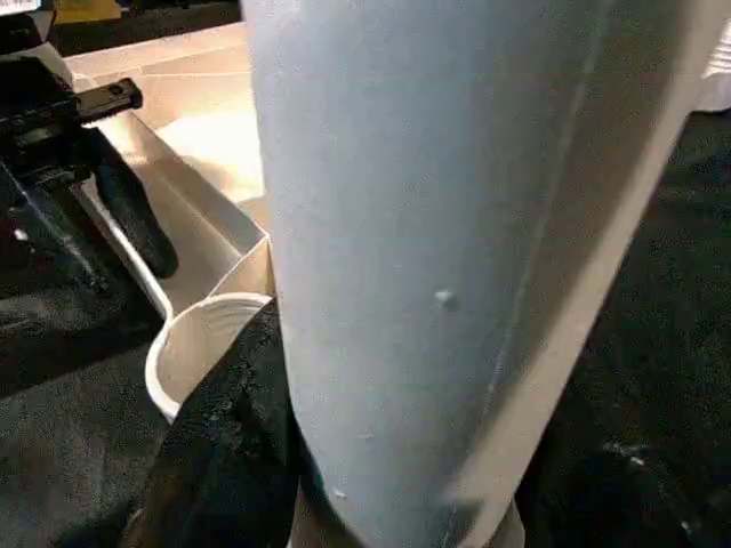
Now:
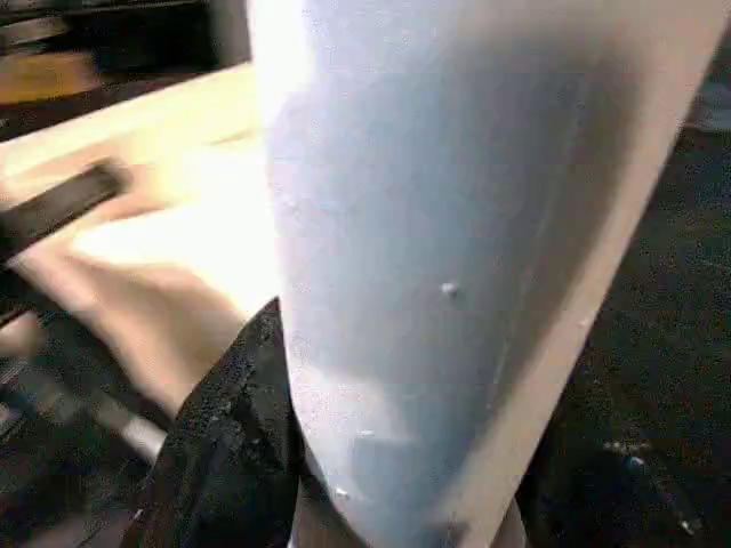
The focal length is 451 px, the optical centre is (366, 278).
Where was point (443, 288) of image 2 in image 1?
moved
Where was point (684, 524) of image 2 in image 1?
on the gripper
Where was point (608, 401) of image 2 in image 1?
on the gripper
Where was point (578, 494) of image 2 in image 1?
on the gripper
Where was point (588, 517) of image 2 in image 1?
on the gripper
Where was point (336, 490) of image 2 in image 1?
moved
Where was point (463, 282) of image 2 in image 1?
moved
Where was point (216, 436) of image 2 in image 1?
on the gripper
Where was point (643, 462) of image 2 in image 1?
on the gripper
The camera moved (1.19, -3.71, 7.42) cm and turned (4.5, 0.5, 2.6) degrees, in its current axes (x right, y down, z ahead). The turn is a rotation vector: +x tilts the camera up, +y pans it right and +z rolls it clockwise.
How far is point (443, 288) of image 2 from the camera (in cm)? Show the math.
Match in image 1: it moved, so can't triangulate
Depth by eye ≈ 4.8 cm
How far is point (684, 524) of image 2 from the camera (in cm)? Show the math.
Match in image 1: it moves with the camera, so can't triangulate
Depth by eye ≈ 5.4 cm
